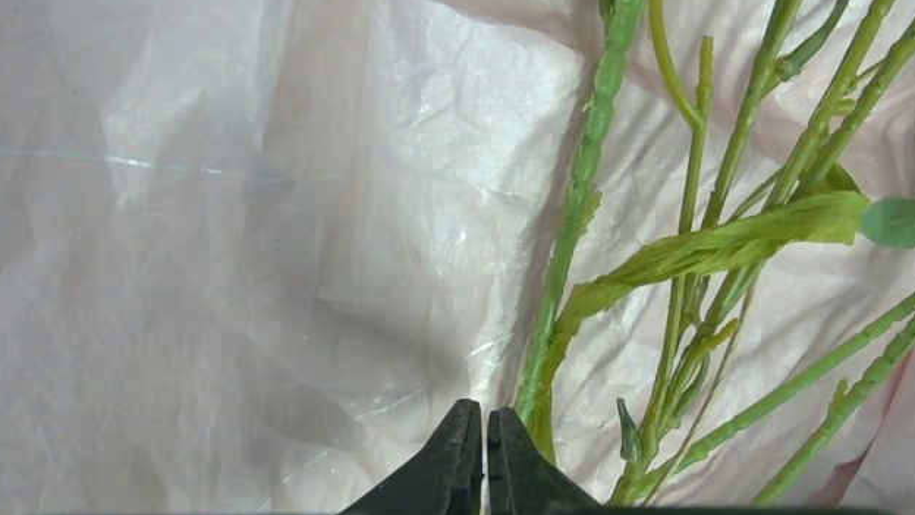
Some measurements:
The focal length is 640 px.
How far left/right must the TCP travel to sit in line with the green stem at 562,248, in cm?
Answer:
2.0 cm to the right or so.
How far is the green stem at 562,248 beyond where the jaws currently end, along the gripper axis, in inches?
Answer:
It's 1.4 in.
